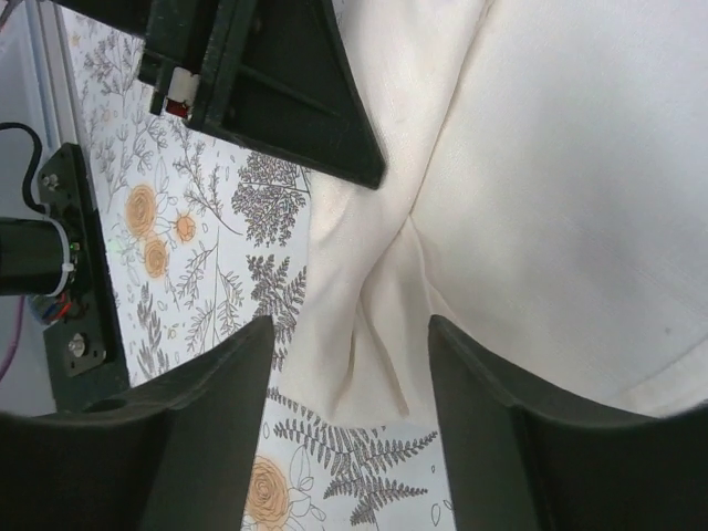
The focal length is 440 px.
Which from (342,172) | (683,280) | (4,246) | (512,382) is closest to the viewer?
(512,382)

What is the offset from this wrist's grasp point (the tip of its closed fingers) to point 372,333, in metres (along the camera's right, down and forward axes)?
(0.010, 0.012, 0.063)

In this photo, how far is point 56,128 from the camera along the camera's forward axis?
0.403 m

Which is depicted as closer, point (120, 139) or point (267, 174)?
point (267, 174)

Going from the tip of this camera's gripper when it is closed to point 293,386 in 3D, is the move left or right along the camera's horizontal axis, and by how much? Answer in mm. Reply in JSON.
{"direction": "left", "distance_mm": 30}

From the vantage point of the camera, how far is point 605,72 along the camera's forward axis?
159mm

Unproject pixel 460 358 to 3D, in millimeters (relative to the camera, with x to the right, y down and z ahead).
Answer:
(25, 21, 102)

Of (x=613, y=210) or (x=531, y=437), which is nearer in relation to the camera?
(x=531, y=437)

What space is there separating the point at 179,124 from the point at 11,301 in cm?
31.3

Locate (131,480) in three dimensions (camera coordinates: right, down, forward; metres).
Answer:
(-0.029, 0.028, 0.056)

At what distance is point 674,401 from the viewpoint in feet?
0.485

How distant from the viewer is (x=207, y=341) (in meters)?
0.280

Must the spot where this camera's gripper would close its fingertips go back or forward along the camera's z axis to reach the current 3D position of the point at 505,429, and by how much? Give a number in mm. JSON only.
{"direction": "back", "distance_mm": 77}

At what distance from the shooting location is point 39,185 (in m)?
0.407

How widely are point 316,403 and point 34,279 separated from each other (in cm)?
26.3

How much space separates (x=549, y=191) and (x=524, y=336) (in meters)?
0.058

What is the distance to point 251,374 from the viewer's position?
11.4 cm

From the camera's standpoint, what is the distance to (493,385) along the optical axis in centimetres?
8.6

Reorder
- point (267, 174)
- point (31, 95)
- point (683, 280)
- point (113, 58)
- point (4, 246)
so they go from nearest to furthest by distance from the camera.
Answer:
point (683, 280) < point (267, 174) < point (4, 246) < point (113, 58) < point (31, 95)

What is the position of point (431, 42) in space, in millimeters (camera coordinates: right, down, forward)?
(35, -102, 194)

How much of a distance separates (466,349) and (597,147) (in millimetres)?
104

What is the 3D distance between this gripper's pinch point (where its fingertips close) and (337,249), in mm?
67

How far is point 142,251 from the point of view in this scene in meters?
0.321

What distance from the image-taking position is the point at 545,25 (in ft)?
0.559

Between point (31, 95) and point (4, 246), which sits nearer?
point (4, 246)

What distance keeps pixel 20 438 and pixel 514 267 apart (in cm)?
16.8

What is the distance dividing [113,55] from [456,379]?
38.5cm
